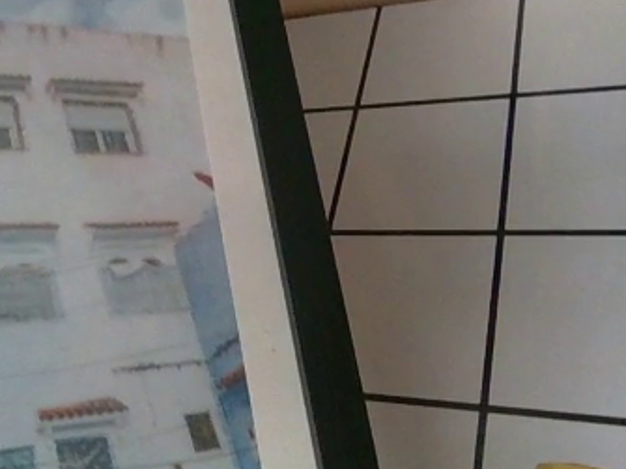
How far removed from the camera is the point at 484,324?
38.2 centimetres

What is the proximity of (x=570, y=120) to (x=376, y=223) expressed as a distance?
0.125 m

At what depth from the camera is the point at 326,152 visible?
48.2cm

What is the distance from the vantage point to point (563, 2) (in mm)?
489

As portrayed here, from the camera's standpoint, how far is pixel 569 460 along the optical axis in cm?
33.3

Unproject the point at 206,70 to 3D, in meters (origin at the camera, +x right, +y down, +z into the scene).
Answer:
(-0.045, -0.068, 0.305)

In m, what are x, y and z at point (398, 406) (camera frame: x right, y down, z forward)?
(0.042, 0.085, 0.370)

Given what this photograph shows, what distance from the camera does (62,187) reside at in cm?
26.9

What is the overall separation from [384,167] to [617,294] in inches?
6.08

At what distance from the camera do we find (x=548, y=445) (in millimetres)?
339

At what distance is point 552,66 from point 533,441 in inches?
9.25

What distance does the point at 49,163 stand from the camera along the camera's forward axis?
0.889 feet

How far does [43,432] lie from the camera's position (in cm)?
23.3

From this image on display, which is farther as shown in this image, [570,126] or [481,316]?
[570,126]

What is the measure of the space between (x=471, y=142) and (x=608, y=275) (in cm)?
11.7

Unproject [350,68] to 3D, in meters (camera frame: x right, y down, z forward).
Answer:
(0.025, -0.116, 0.519)

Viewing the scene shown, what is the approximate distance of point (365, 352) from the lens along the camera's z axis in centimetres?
39.3

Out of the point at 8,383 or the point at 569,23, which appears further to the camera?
the point at 569,23

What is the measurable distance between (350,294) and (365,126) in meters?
0.125

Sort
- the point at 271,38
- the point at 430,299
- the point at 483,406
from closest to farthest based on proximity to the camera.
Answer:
the point at 271,38, the point at 483,406, the point at 430,299

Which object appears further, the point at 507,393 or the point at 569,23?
the point at 569,23

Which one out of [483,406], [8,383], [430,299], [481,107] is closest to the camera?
[8,383]

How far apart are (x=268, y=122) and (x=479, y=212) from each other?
16.7 centimetres
